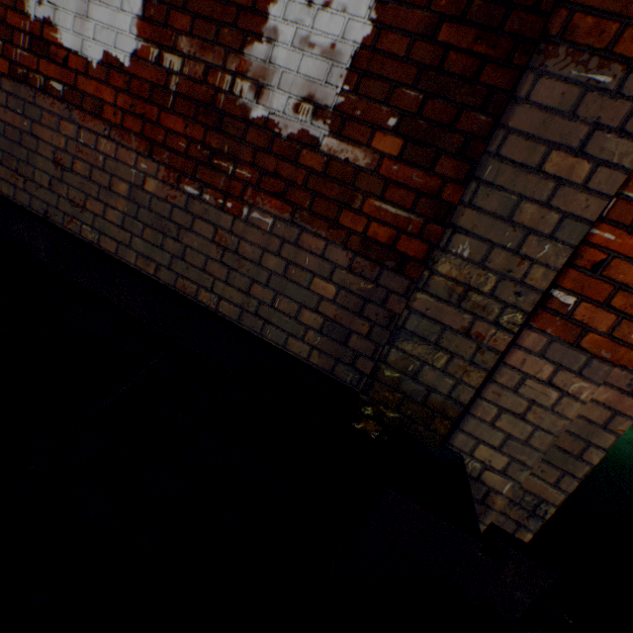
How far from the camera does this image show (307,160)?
1568 millimetres

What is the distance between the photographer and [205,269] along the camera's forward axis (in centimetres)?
186

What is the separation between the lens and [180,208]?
183 cm

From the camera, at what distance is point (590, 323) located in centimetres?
126

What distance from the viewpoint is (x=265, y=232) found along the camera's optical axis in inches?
67.1

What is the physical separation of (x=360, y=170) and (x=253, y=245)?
67 cm

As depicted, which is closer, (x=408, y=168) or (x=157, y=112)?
(x=408, y=168)

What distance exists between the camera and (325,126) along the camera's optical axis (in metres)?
1.51

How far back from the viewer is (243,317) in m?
1.84

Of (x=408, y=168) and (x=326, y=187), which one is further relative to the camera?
(x=326, y=187)

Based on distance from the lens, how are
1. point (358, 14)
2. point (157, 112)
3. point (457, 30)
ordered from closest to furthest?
point (457, 30) → point (358, 14) → point (157, 112)

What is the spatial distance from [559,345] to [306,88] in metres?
1.61

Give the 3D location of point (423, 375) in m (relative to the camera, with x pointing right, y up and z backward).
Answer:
(0.48, -0.26, -1.41)

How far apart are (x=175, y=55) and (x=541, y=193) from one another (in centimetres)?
189

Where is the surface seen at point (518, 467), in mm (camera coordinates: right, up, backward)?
(922, -688, -1443)

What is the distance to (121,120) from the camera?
6.03 ft

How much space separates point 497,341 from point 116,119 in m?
2.35

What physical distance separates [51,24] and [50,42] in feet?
0.30

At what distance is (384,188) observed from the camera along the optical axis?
149cm

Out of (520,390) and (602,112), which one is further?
(520,390)

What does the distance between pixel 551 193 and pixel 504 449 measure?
3.60ft

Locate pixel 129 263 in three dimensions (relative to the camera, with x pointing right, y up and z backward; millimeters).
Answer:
(-1194, 337, -2016)

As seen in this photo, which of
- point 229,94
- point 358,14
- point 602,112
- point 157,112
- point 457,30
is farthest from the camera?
point 157,112
